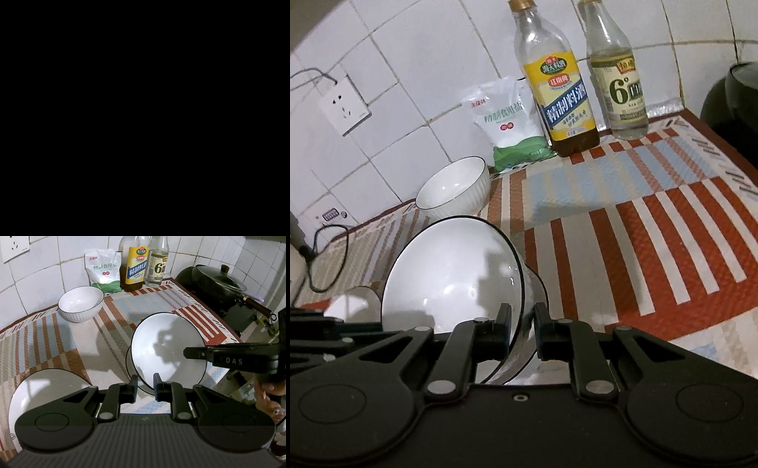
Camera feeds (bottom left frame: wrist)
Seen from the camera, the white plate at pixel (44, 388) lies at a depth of 17.6 centimeters.
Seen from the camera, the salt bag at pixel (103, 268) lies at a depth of 34.5 centimeters.
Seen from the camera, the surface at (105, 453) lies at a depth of 3.6 centimeters.
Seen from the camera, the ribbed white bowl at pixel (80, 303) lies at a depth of 33.1 centimeters.
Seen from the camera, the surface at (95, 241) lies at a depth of 27.6 centimeters.
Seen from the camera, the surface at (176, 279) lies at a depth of 58.7 centimeters.
